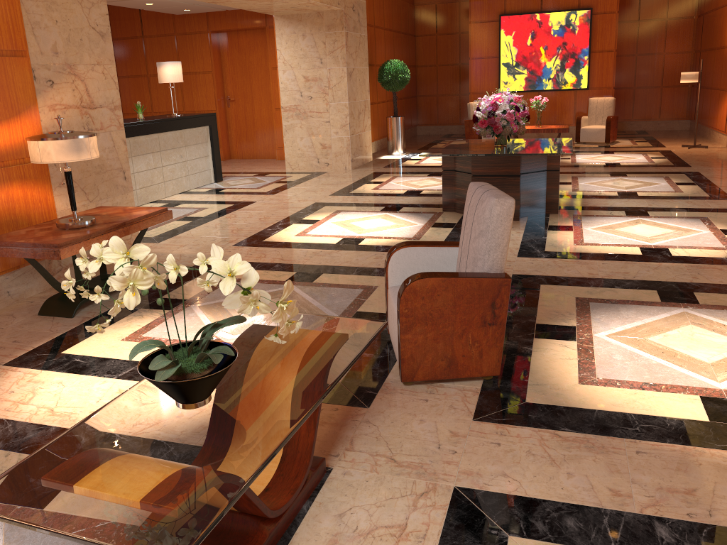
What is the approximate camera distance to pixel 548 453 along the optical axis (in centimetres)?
264

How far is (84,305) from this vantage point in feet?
15.6

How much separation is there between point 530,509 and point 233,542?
1.07m

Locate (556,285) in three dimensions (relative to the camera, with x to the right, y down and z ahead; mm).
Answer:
(1444, 287, 4713)

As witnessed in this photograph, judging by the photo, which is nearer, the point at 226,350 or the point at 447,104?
the point at 226,350

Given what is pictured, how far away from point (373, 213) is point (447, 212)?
2.90 ft

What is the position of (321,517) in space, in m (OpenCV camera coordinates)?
(-0.15, 1.00, 2.32)

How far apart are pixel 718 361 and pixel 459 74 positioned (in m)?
14.7

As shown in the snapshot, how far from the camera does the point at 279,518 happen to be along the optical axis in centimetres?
222

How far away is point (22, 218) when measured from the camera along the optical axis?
4872 millimetres

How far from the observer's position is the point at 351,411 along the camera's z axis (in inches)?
120

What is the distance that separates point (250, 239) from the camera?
6.57 m

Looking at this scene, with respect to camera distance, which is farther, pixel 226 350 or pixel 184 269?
pixel 226 350

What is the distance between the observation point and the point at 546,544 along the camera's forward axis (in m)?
2.13

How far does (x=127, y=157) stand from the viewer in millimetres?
6083

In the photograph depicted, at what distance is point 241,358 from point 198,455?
67cm

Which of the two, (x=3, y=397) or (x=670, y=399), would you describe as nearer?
(x=670, y=399)

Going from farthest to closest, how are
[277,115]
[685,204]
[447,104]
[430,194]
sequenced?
[447,104]
[277,115]
[430,194]
[685,204]

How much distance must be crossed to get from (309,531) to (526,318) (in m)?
2.31

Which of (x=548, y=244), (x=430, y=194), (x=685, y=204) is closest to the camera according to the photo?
(x=548, y=244)

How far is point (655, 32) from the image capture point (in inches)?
607

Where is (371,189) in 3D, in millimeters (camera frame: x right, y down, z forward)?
(120, -859, 9280)

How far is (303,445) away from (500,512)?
2.55 feet
